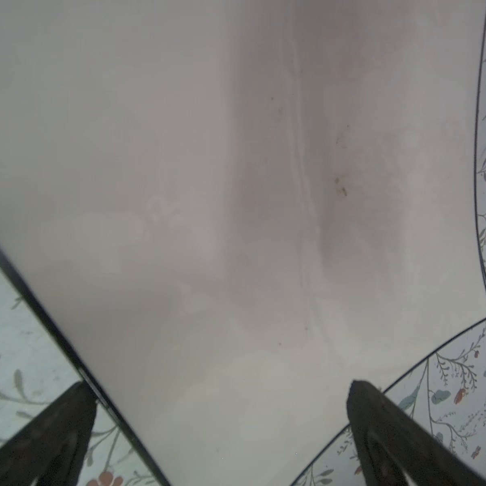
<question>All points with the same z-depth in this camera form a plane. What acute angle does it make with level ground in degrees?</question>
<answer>30</answer>
